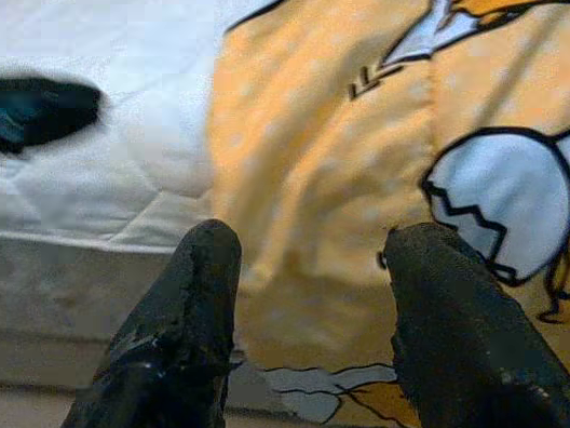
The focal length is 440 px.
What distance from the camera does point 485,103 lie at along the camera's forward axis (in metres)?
0.29

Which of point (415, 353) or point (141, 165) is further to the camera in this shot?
point (141, 165)

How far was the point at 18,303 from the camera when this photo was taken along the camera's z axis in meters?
0.56

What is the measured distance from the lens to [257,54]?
39.3 cm

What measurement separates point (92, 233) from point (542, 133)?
38.3cm

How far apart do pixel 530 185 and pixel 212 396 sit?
0.29m

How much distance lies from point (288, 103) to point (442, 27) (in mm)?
130

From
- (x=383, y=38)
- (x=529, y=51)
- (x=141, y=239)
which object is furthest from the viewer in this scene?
(x=141, y=239)

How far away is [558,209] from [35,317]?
2.005 feet

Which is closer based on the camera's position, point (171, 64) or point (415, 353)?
point (415, 353)

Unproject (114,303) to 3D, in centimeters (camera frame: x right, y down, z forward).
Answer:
(-20.2, 10.5, 52.0)

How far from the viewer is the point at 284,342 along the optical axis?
1.423ft

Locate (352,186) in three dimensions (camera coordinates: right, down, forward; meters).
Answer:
(0.050, -0.020, 0.327)

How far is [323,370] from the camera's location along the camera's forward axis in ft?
1.56

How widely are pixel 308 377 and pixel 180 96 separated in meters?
0.33

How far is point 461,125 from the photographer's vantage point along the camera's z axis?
29.9 cm

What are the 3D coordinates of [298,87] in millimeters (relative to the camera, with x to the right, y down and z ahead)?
(10, -100, 346)

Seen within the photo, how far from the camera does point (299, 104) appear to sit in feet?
1.11

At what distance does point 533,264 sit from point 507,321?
29.5cm

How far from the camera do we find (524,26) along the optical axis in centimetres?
30.0

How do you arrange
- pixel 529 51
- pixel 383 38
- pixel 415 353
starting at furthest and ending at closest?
pixel 383 38 → pixel 529 51 → pixel 415 353

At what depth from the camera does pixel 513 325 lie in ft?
0.21
